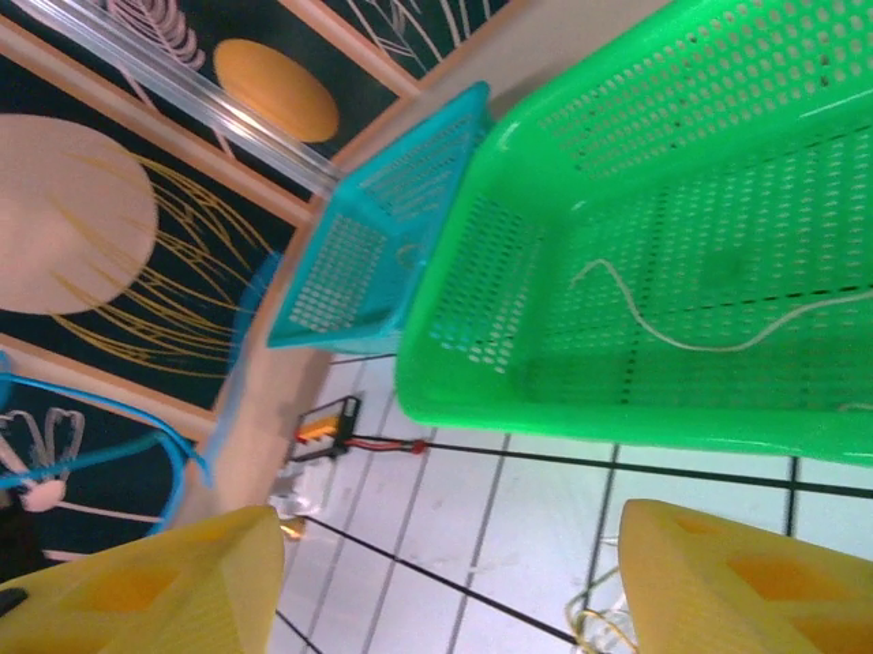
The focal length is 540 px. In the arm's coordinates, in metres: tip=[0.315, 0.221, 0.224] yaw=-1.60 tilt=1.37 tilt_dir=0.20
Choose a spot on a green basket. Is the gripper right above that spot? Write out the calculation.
Green basket: at (519, 314)
Where the gripper would land: below the image
Offset right in the image ~ -0.113 m
Offset up in the image ~ 0.282 m
Image right, in the arm's axes = (cos(yaw), sin(yaw)) = (cos(-1.60), sin(-1.60)) = (-0.029, -1.000)
Image up, in the arm's axes = (-sin(yaw), cos(yaw)) = (1.000, -0.029)
Move = offset right * image right + offset up * image up = -0.113 * (-0.029, -1.000) + 0.282 * (1.000, -0.029) = (0.285, 0.105) m
New position = tip + move = (0.315, 0.221) + (0.285, 0.105) = (0.600, 0.326) m
Distance to move = sqrt(0.285**2 + 0.105**2) = 0.304 m
Lined up (within 0.02 m)? 0.304 >= 0.02, so no
